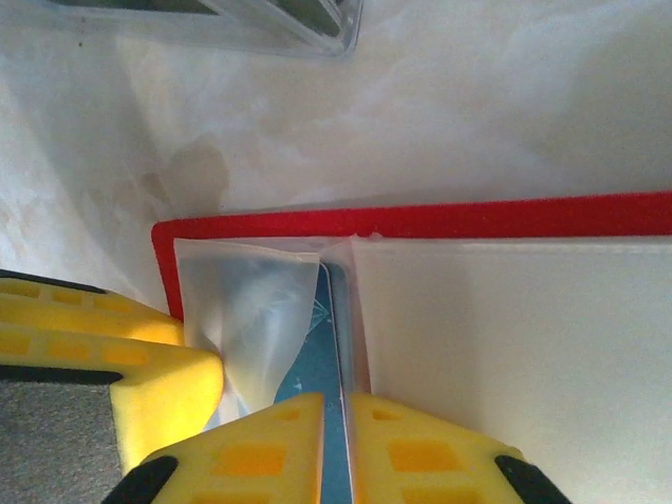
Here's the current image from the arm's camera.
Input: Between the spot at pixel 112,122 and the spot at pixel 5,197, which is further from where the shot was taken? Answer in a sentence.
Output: The spot at pixel 5,197 lies farther out.
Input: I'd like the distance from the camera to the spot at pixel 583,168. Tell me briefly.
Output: About 0.064 meters from the camera.
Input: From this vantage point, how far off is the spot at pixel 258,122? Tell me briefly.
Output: Around 0.099 meters.
